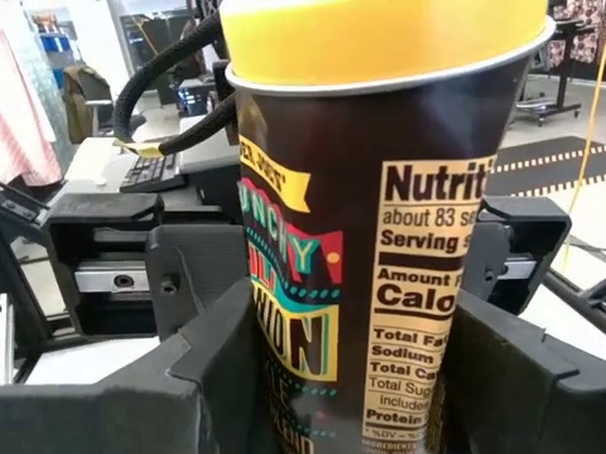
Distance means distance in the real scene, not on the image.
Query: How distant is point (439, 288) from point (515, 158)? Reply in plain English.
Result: My estimate is 404.1 centimeters.
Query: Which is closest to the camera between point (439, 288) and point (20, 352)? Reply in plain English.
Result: Point (439, 288) is nearer.
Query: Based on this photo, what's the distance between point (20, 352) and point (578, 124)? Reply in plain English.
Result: My estimate is 514.1 centimeters.
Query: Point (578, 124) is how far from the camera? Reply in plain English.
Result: It's 426.6 centimeters away.
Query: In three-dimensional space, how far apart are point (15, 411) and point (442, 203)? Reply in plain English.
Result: ~5.9 centimeters
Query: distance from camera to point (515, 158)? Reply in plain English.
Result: 359.6 centimeters or so.
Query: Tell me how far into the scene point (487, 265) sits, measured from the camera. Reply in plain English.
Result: About 14.5 centimeters from the camera.
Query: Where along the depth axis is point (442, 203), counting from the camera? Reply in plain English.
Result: Estimated at 6.5 centimeters.
